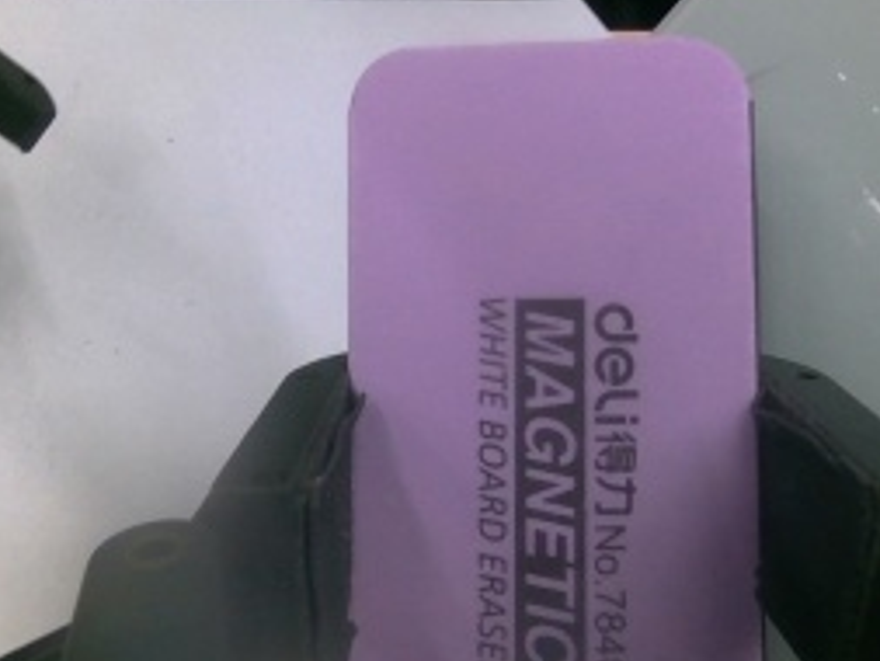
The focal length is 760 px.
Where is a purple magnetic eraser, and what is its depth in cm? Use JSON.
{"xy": [558, 617], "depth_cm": 8.8}
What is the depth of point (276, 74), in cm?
35.6
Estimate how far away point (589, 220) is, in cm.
8.9
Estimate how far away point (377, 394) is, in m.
0.091
